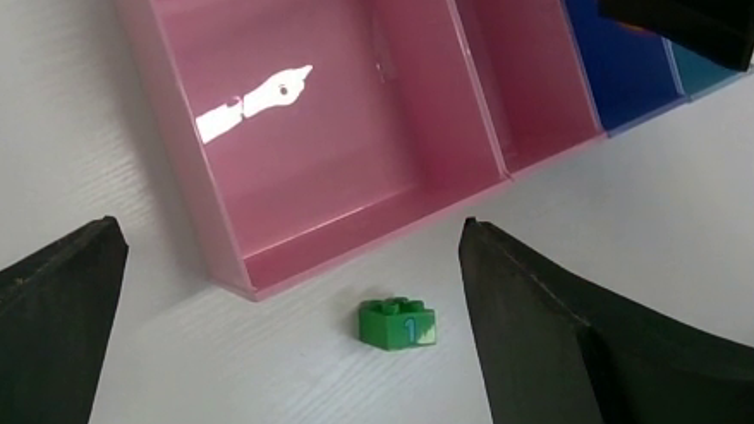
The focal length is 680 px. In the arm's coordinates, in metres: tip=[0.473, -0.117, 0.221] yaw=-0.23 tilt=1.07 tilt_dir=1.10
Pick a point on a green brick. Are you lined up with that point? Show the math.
Green brick: at (394, 323)
Where the gripper would land, going straight down: (143, 247)
Gap right in the picture ~ 0.130 m
Gap up in the picture ~ -0.041 m
Picture right, in the arm's axes = (cos(yaw), sin(yaw)) = (cos(-0.23), sin(-0.23)) = (0.974, -0.228)
Picture up, in the arm's axes = (-sin(yaw), cos(yaw)) = (0.228, 0.974)
Move = gap right * picture right + gap up * picture up = 0.130 * (0.974, -0.228) + (-0.041) * (0.228, 0.974) = (0.117, -0.070) m
Goal = tip + move = (0.473, -0.117) + (0.117, -0.070) = (0.590, -0.187) m
Length of the move = sqrt(0.117**2 + (-0.070)**2) = 0.136 m
Lined up (within 0.02 m)? 0.136 >= 0.02, so no
